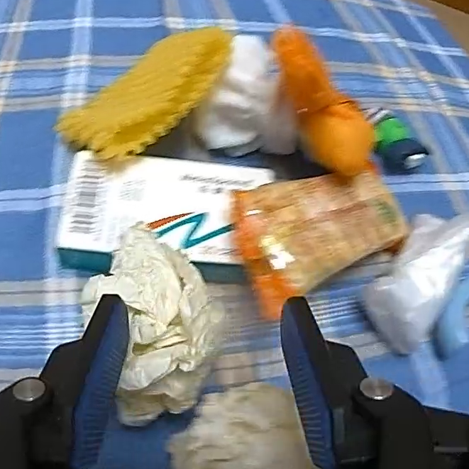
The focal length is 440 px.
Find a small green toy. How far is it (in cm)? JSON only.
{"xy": [399, 141], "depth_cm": 22.9}
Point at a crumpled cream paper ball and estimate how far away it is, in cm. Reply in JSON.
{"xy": [169, 329], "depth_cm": 12.7}
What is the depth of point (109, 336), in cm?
9.9
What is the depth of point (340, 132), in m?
0.170
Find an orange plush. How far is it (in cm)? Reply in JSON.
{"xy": [322, 101], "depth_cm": 16.9}
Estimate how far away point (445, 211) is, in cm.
22.5
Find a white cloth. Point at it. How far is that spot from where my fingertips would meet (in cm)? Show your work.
Where the fingertips would meet: pixel (209, 308), depth ≈ 13.1 cm
White cloth: pixel (243, 95), depth ≈ 20.0 cm
Forward = object depth - fingertip depth = 20.0 - 13.1 = 6.9 cm
Right of the fingertips ≈ 1.6 cm
Down from the fingertips ≈ -8.1 cm
Distance = √(forward² + right² + down²) = √(6.9² + 1.6² + (-8.1)²) = 10.8 cm
